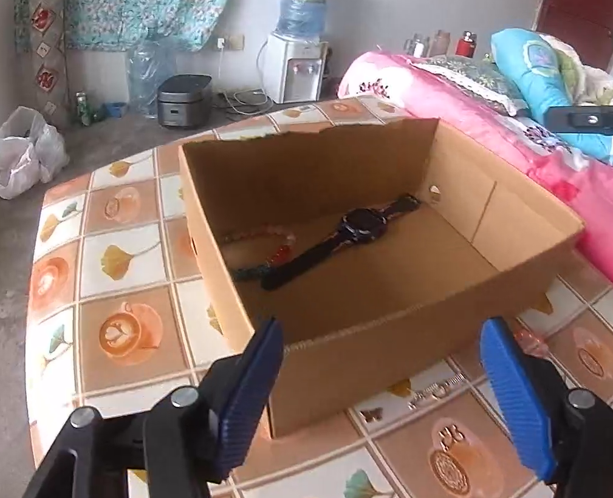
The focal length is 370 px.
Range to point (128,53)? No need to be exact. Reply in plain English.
Somewhere near 1.5 m.
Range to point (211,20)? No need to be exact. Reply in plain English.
Somewhere near 1.6 m.
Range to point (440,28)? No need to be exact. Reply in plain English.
Somewhere near 2.1 m.
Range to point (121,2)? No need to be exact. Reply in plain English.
Somewhere near 1.4 m.
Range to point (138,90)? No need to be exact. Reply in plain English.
Somewhere near 1.6 m.
